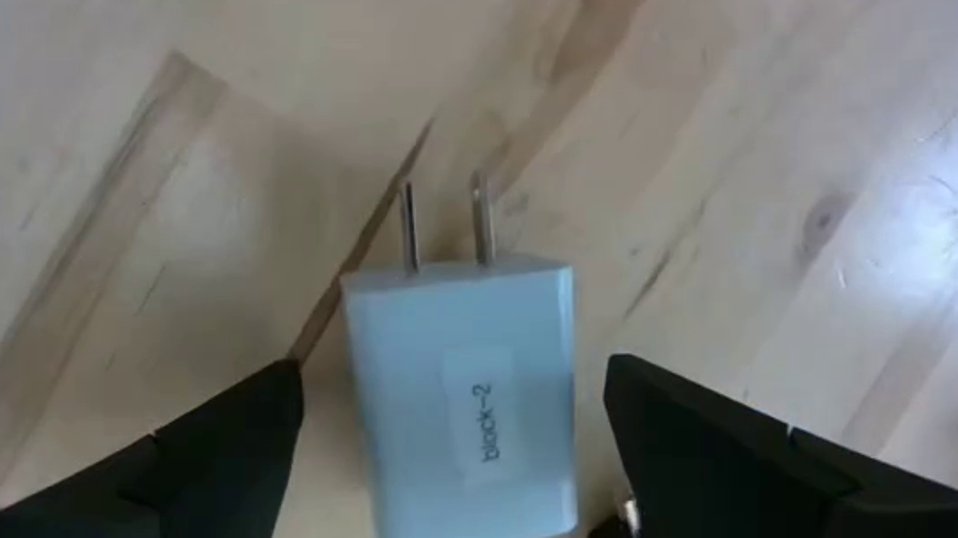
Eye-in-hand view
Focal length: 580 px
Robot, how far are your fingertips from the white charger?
3.7 centimeters
